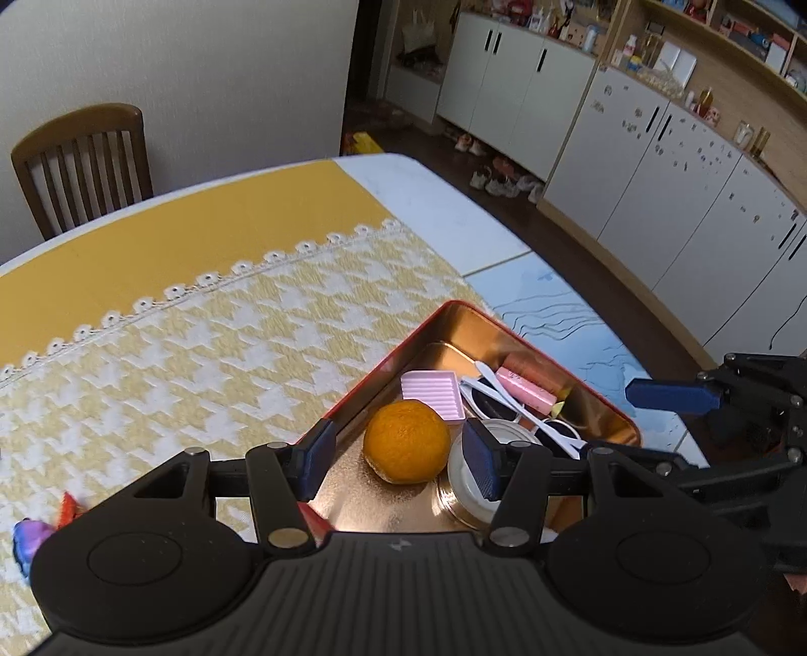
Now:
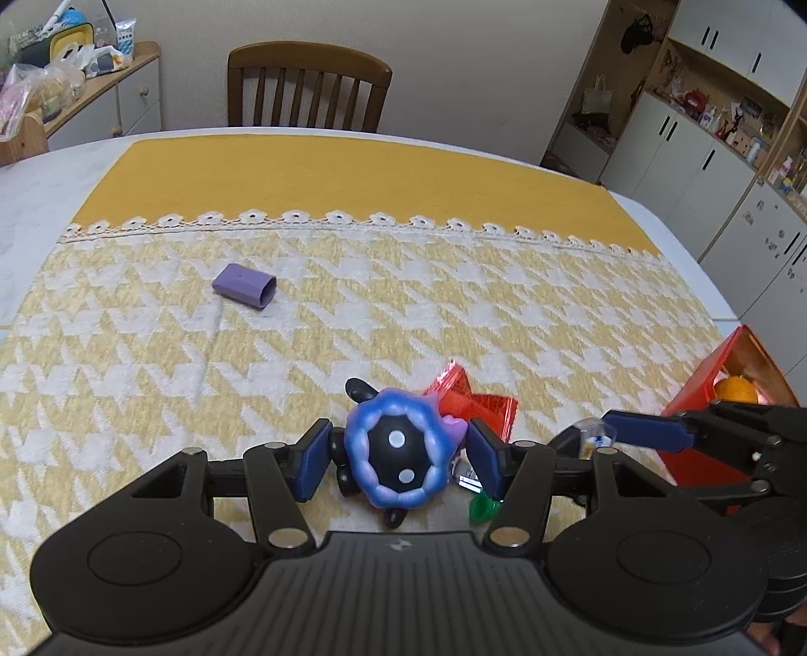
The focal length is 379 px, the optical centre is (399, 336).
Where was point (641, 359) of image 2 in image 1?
[292, 398]
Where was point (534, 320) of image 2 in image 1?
[157, 404]
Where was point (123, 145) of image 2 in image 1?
out of view
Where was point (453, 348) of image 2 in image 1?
[88, 462]
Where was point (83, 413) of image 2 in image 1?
out of view
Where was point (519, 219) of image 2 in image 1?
[176, 273]
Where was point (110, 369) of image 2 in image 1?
out of view
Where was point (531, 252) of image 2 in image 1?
[175, 314]
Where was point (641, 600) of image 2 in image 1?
on the gripper
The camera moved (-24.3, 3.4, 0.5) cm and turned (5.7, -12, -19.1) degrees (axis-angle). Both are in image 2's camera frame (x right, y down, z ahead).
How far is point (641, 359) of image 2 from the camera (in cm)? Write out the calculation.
Same point in image 1: (292, 398)
Lens distortion: too large to triangulate
Depth by eye: about 27.3 cm
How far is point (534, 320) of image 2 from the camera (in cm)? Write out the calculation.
Same point in image 1: (157, 404)
Lens distortion: too large to triangulate
Depth by eye: about 26.8 cm
